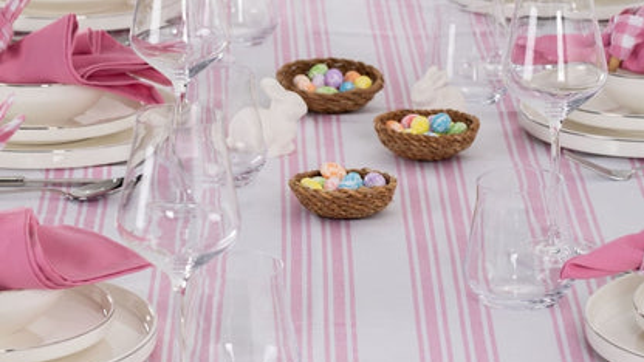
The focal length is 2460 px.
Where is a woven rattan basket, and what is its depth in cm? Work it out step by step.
Position in the image: (344, 197)
Endpoints: (294, 194), (390, 198)
Size in the image = sqrt((390 - 294)**2 + (198 - 194)**2) = 96 px
True size ~ 8.0 cm
Distance from the camera = focal length * true size / size in the image = 2460 * 8.0 / 96 = 205.0 cm
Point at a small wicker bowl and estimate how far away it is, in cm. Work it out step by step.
Position in the image: (332, 98)
Endpoints: (276, 76), (380, 90)
Size in the image = sqrt((380 - 276)**2 + (90 - 76)**2) = 105 px
True size ~ 9.8 cm
Distance from the camera = focal length * true size / size in the image = 2460 * 9.8 / 105 = 229.6 cm
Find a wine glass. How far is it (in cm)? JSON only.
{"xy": [180, 246], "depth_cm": 166.2}
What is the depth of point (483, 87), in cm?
235.0
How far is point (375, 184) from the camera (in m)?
2.060
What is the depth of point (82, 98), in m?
2.201
